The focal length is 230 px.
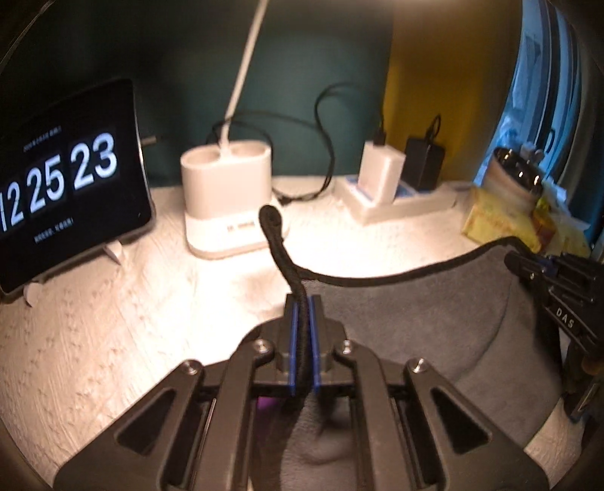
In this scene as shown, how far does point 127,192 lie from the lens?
18.0 centimetres

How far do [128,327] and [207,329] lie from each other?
2.66 inches

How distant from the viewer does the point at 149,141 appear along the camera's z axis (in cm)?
18.9

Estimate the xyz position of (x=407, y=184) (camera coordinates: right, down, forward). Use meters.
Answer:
(0.148, -0.082, 0.287)

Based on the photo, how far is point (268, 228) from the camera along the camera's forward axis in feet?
0.428

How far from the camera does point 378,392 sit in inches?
2.15

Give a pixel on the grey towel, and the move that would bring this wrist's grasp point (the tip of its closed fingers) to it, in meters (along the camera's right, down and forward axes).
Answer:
[434,321], offset (0.099, 0.022, 0.012)

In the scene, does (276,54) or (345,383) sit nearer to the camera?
(345,383)

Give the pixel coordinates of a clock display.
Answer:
(64, 181)

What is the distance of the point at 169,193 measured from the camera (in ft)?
0.861

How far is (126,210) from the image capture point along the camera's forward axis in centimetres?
18.3

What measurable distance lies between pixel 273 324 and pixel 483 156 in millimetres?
456

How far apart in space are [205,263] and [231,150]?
113mm

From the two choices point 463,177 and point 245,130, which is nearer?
point 245,130

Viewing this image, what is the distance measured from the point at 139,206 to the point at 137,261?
0.186 ft

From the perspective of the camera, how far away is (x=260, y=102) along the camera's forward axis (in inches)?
8.31

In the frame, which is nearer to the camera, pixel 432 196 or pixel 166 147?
pixel 166 147

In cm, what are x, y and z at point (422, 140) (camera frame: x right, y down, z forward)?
(15.7, -13.4, 24.5)

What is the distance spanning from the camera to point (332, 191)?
295mm

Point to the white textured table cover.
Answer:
(94, 321)
